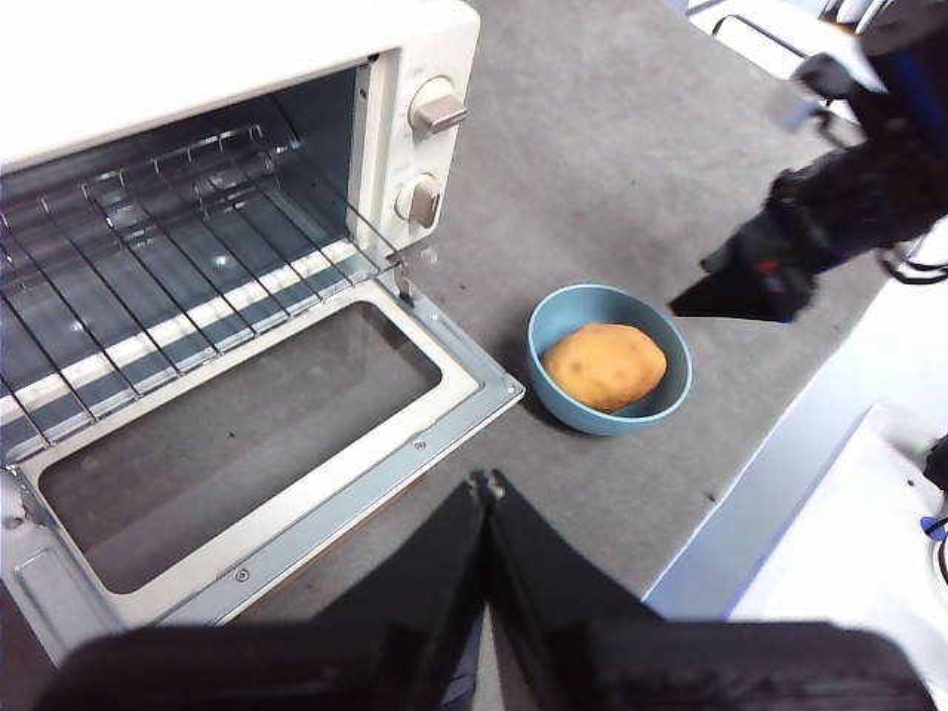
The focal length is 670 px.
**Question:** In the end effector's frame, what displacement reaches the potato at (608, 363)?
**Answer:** Right by 8.5 cm / down by 9.9 cm / forward by 33.5 cm.

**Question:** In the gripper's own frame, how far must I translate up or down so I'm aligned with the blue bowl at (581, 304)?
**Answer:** Down by 7.2 cm.

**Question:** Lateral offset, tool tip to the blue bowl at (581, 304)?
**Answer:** Right by 7.3 cm.

